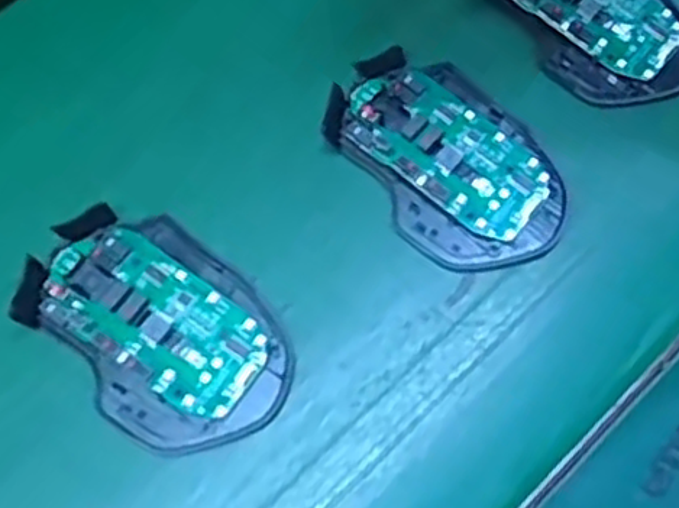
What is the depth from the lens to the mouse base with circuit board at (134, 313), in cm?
36.0
